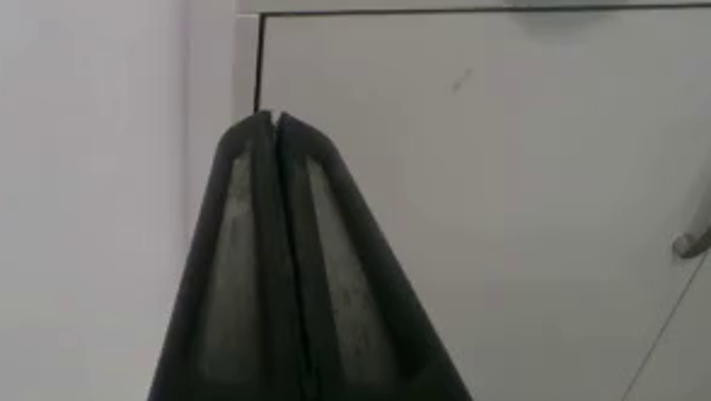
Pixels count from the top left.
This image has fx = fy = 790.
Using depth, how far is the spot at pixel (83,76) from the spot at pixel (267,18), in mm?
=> about 336 millimeters
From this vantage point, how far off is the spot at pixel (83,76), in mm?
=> about 548 millimeters
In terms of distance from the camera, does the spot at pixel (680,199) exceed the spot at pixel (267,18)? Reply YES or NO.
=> YES
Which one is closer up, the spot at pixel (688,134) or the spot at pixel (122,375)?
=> the spot at pixel (688,134)
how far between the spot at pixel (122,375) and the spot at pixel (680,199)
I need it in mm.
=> about 571 millimeters
